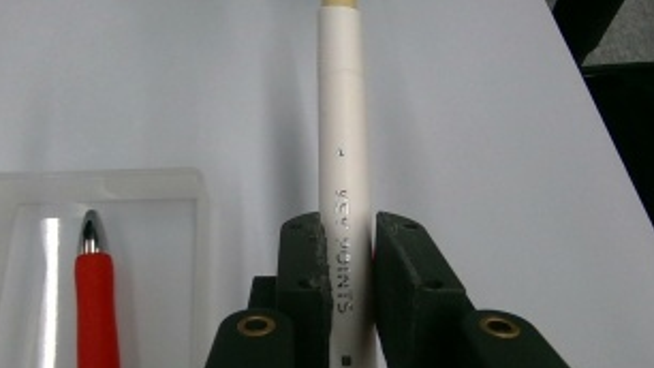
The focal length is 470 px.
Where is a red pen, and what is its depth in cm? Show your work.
Position in the image: (95, 307)
Opposite edges: (78, 297), (114, 296)
Apparent size = sqrt((114 - 78)^2 + (297 - 296)^2) = 36 px
Physical size ≈ 1.0 cm
Depth = focal length * physical size / apparent size = 470 * 1.0 / 36 = 13.1 cm
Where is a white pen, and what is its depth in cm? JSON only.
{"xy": [343, 157], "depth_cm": 9.7}
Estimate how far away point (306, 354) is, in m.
0.074
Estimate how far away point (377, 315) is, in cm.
9.2
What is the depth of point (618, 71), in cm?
41.4
